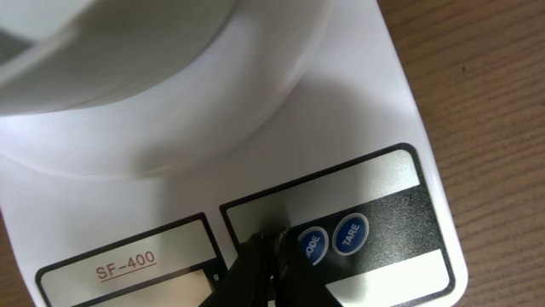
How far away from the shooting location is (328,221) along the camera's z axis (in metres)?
0.095

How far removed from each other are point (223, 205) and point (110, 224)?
42 millimetres

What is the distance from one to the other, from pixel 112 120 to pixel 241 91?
0.141 feet

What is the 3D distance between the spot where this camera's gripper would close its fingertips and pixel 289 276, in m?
0.028

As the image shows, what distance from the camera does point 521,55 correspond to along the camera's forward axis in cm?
10.9

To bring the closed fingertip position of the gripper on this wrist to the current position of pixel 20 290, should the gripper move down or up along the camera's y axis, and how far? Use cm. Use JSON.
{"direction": "down", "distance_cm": 2.9}

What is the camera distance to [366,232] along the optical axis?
0.095m

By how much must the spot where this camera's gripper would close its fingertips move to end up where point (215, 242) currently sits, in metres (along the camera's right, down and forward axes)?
(-0.020, -0.003, 0.002)

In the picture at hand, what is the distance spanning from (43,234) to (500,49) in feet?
0.621

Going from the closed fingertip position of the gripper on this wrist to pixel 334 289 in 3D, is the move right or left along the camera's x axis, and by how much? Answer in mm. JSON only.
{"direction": "right", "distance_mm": 22}

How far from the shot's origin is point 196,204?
0.096 meters

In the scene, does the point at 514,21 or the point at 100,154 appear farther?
the point at 514,21

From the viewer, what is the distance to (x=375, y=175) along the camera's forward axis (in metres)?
0.093

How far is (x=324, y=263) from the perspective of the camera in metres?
0.096

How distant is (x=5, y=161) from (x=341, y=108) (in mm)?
123

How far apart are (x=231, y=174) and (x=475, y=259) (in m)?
0.102

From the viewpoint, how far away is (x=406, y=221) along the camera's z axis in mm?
94

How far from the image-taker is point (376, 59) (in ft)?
0.297

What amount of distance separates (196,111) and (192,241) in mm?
45

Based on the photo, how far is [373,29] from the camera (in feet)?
0.297

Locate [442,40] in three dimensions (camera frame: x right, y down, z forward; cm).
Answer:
(6.8, -4.6, 11.2)

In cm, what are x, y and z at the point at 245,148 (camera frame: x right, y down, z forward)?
(-1.0, -0.2, 9.4)

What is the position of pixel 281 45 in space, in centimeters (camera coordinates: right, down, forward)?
(0.2, -3.5, 8.9)
